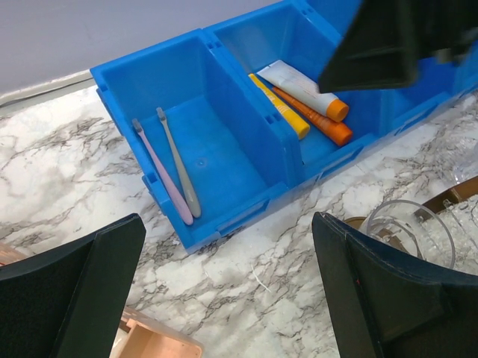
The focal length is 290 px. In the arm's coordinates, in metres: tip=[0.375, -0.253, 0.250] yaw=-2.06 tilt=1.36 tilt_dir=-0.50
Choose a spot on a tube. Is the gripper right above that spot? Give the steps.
Tube: at (279, 74)
Going straight down, the gripper lands at: (224, 287)
Gap right in the picture ≈ 0.082 m
Gap up in the picture ≈ 0.326 m
Picture right, in the arm's axes = (cos(yaw), sin(yaw)) = (cos(-2.06), sin(-2.06)) = (-0.470, -0.883)
Picture up, in the arm's axes = (-sin(yaw), cos(yaw)) = (0.883, -0.470)
Move = gap right × picture right + gap up × picture up = 0.082 × (-0.470, -0.883) + 0.326 × (0.883, -0.470) = (0.249, -0.226) m
Goal = tip + move = (0.375, -0.253) + (0.249, -0.226) = (0.624, -0.479) m
Distance to move = √(0.249² + (-0.226)²) = 0.336 m
Lined up (within 0.02 m)? 0.336 ≥ 0.02, so no
